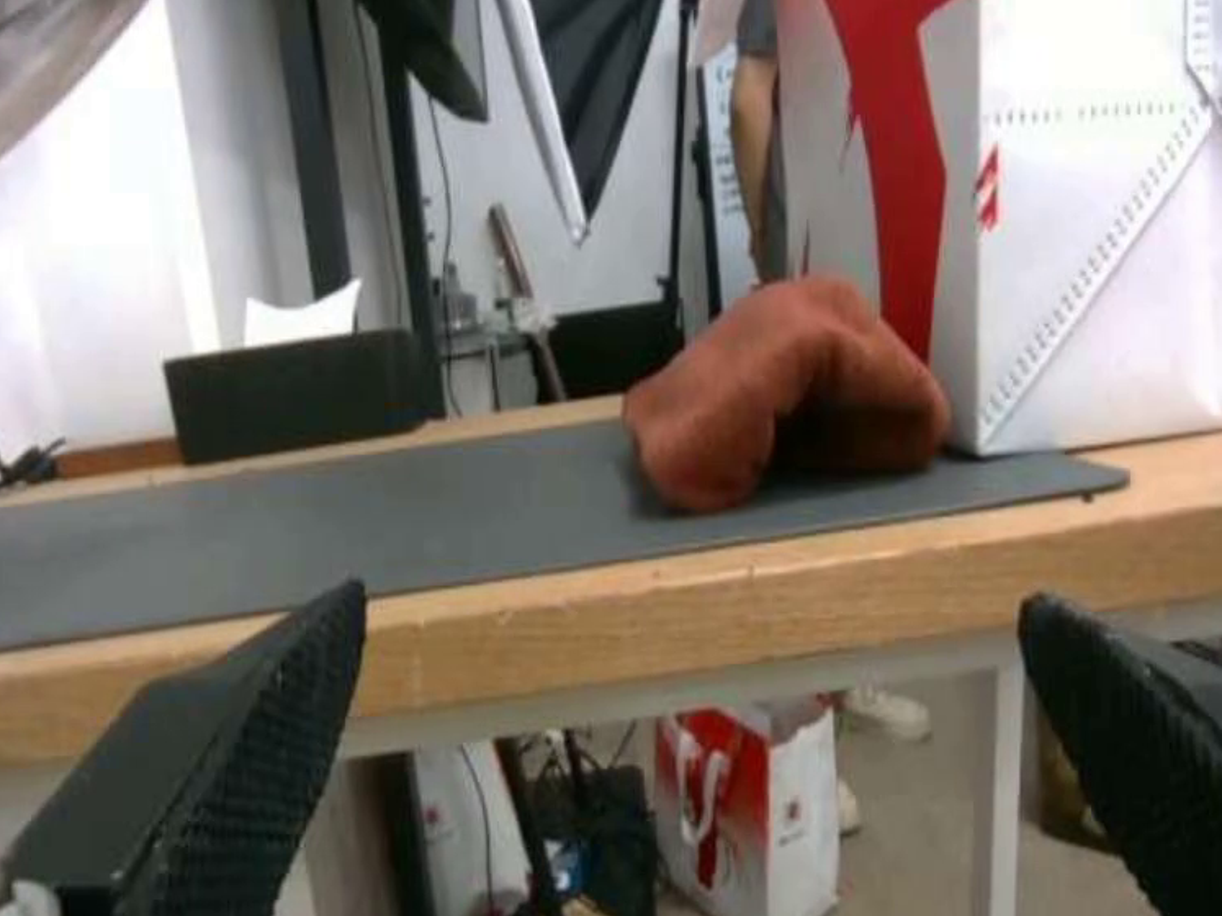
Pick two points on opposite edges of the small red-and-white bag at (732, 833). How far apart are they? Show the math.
True size ≈ 33.8 cm
Endpoints: (658, 840), (840, 824)
Apparent size = √((840 − 658)² + (840 − 824)²) = 183 px
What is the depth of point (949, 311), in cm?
33.5
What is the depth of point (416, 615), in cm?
24.8
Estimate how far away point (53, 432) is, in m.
0.879
